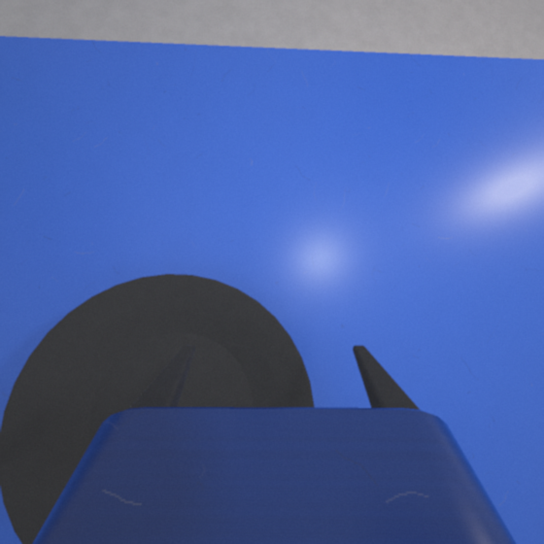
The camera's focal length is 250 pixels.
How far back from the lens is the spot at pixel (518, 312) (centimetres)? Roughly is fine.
25 cm.
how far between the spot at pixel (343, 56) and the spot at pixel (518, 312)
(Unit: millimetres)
About 332 mm.
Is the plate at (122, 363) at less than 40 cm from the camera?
yes
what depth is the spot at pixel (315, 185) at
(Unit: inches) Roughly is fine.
The depth is 10 in.
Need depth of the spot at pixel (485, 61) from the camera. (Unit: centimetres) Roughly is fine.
Roughly 30 cm from the viewpoint.
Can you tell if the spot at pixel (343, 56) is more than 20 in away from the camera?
no
